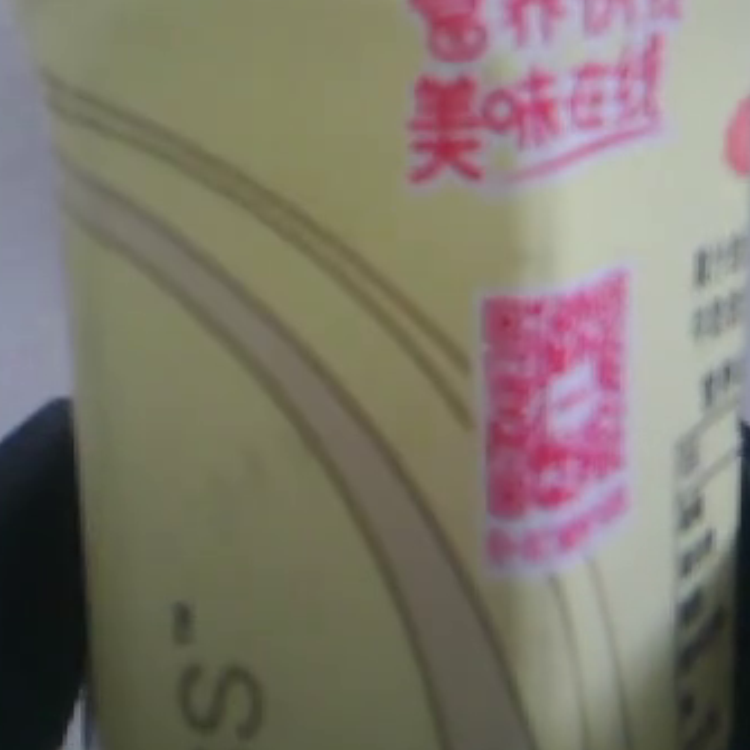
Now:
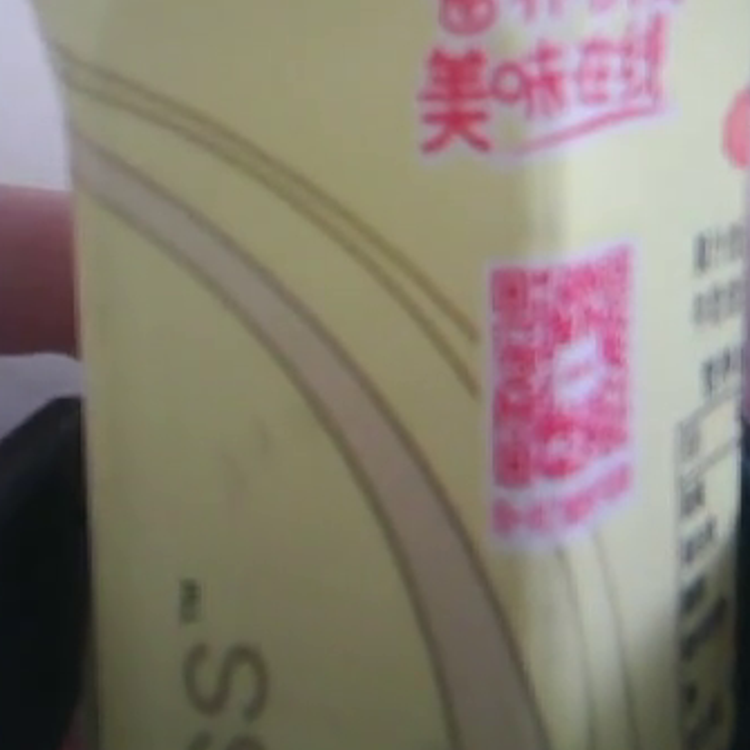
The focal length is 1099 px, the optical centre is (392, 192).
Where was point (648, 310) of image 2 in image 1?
moved
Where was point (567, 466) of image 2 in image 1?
moved
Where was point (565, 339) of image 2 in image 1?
moved
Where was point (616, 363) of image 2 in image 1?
moved
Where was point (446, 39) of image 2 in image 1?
moved
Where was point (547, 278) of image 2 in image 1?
moved
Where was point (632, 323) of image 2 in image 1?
moved
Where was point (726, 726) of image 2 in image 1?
on the gripper
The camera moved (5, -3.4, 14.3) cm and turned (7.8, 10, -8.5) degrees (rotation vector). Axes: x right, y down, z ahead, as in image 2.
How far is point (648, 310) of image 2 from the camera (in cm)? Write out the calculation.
Match in image 1: it moved, so can't triangulate
Depth ≈ 8.0 cm
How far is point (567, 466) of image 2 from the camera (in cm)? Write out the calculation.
Match in image 1: it moved, so can't triangulate
Depth ≈ 7.6 cm
